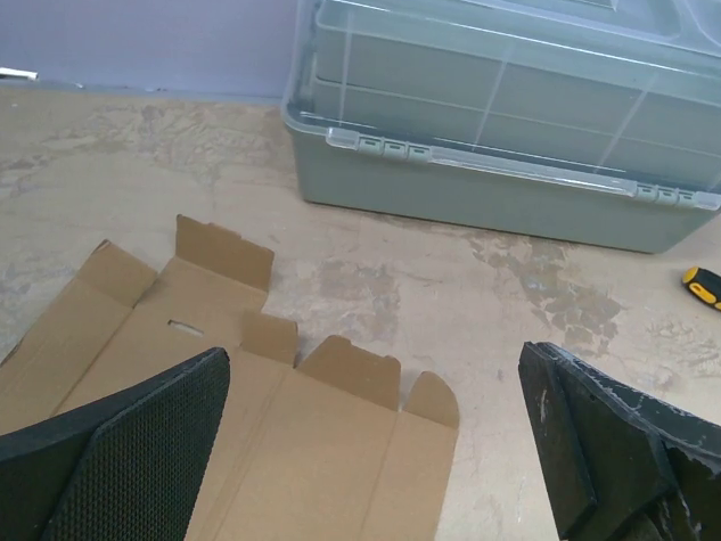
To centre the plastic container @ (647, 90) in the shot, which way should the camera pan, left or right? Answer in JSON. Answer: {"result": "right"}
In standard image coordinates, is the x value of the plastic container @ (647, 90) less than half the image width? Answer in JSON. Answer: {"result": "no"}
